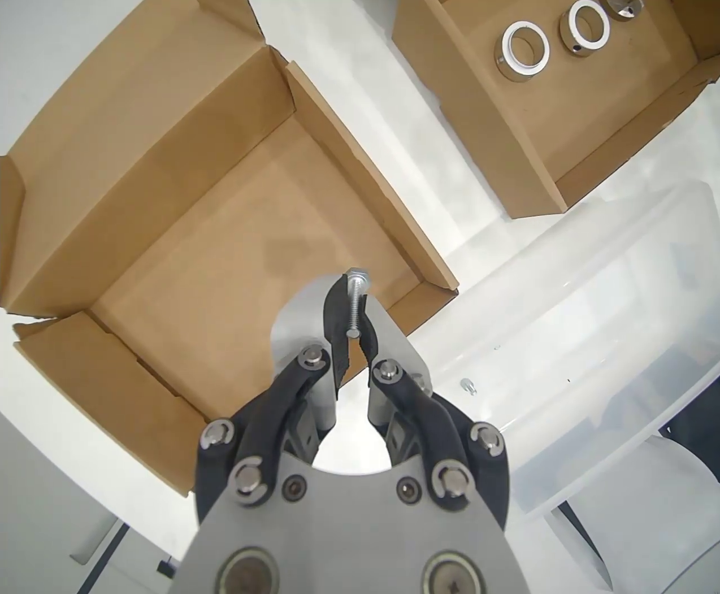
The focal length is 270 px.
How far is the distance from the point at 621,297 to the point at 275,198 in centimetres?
41.1

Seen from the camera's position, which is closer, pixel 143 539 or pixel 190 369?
pixel 190 369

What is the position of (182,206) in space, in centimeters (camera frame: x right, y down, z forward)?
(-16.5, -8.4, 24.2)

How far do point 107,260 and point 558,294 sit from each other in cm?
38.0

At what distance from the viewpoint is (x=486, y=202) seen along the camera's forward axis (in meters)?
0.278

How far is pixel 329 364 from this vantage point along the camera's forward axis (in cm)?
8.5

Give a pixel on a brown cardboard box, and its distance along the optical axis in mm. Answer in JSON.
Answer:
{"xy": [185, 224], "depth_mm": 252}

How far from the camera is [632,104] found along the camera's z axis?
0.879 ft

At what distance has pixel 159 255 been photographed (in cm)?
25.5

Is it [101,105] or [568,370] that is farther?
[568,370]

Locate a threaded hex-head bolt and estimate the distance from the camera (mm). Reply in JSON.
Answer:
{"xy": [355, 314], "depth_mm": 126}

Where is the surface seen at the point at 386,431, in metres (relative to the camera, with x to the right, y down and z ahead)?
(0.009, 0.045, 0.090)

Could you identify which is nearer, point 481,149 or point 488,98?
point 488,98

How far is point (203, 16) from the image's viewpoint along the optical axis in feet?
0.708

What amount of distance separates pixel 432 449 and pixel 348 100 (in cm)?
28.9

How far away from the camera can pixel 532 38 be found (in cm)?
24.1

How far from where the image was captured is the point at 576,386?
33.3cm

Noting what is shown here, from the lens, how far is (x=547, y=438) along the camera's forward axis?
0.304m

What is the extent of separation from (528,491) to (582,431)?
9.0cm
